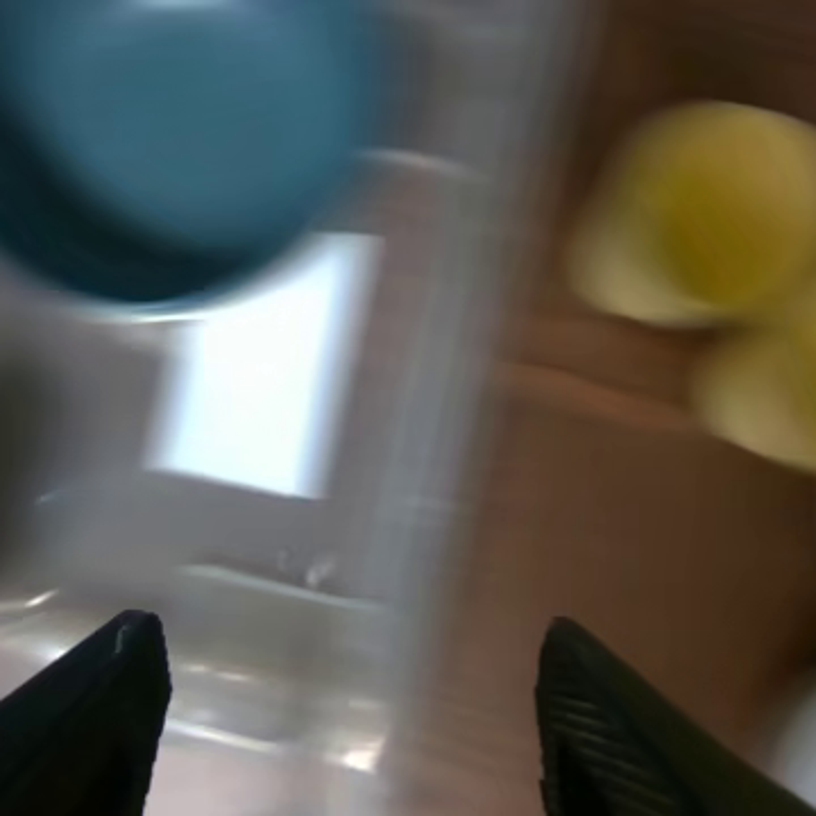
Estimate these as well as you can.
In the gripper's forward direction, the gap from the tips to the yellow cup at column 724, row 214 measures 0.202 meters.
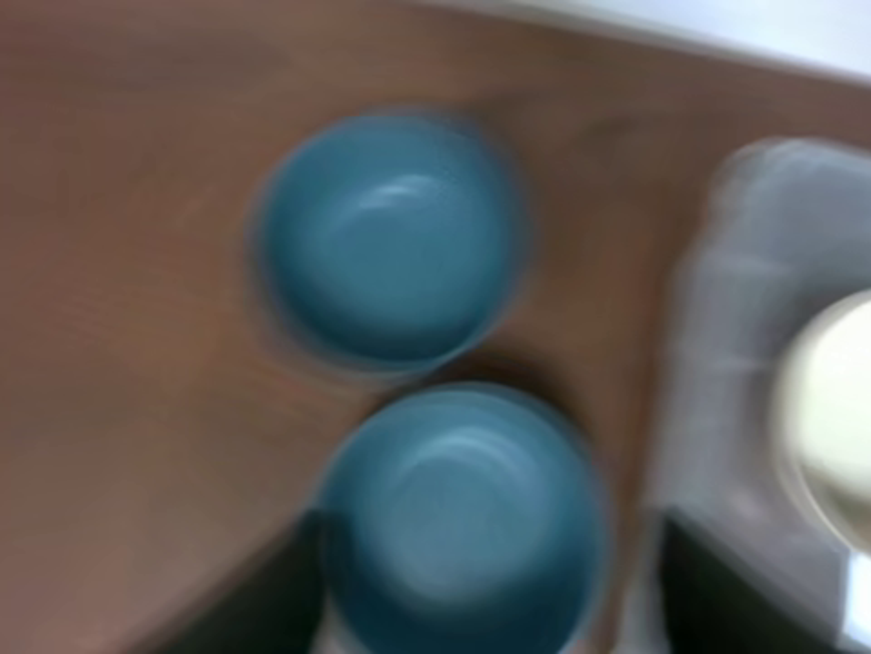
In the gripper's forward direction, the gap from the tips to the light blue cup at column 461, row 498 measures 0.231 meters.
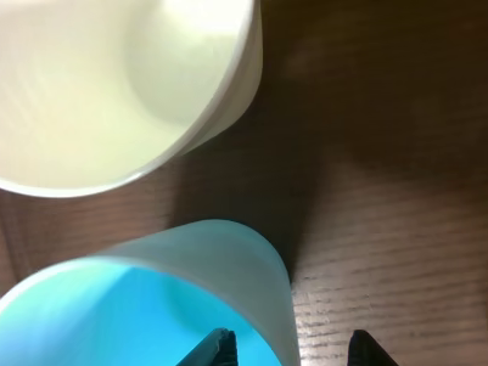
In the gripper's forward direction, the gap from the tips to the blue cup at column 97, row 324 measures 0.024 meters.
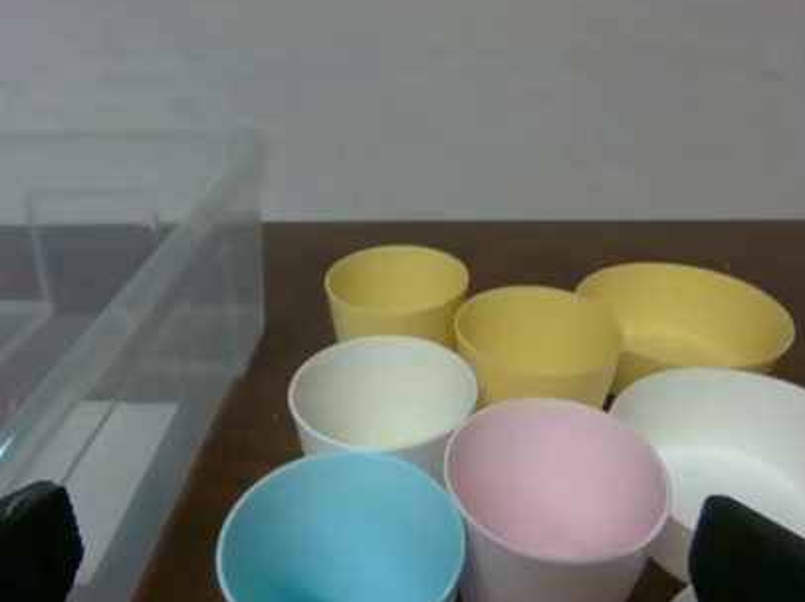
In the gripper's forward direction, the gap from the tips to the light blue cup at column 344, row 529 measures 0.115 meters.
